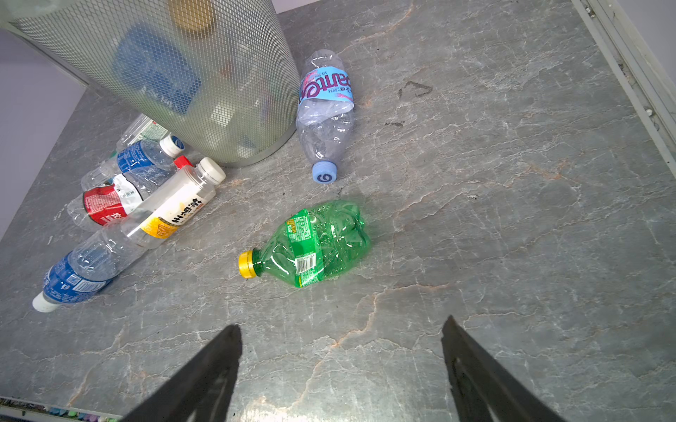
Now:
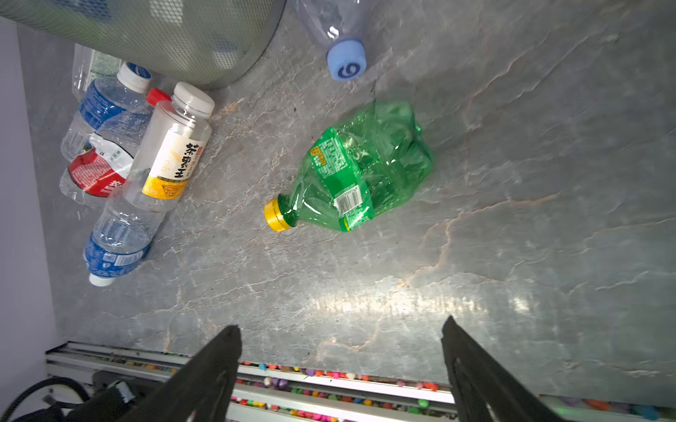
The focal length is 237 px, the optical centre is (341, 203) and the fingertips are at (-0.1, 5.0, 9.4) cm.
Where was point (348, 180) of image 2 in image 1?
[309, 248]
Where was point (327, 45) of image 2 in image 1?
[314, 161]
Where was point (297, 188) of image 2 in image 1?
[269, 244]
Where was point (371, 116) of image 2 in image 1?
[332, 207]
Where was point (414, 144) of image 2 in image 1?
[356, 229]
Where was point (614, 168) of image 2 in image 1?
[478, 272]
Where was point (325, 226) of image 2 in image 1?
[283, 279]
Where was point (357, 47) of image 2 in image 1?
[332, 166]
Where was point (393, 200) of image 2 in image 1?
[338, 269]
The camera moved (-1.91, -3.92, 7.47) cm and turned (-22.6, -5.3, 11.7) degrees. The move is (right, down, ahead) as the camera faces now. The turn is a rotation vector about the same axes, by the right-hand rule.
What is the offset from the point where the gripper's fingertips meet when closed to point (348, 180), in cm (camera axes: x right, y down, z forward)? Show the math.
In image 1: (309, 248)
Lens distortion: small, but non-square pixels can throw off triangulation
Depth by eye ≈ 20.4 cm
Right of the camera ≈ 0.6 cm
Down from the camera ≈ -1.8 cm
From the fingertips = (right, down, depth) - fingertips = (0.6, -1.8, 20.4) - (-0.1, 5.0, 9.4) = (0.7, -6.8, 11.0) cm
Between the fingers? no
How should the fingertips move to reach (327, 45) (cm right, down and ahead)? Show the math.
In image 1: (314, 161)
Lens distortion: small
Without the rotation = (314, 161) rotated by (22.6, 5.3, -11.7) degrees = (314, 58)
Disparity in x = 314 - 327 = -13 px
Pixels from centre = 314 - 341 = -27 px
Depth = (focal length * move right - pixels from centre * move ahead) / disparity = (237 * (-1.91) - (-27) * 7.47) / (-13) = (-452.67 - (-201.69)) / (-13) = -250.98 / (-13) = 19.3 cm
Right of the camera ≈ -1.1 cm
Down from the camera ≈ -12.0 cm
From the fingertips = (right, down, depth) - fingertips = (-1.1, -12.0, 19.3) - (-0.1, 5.0, 9.4) = (-1.0, -17.0, 9.9) cm
Between the fingers? no
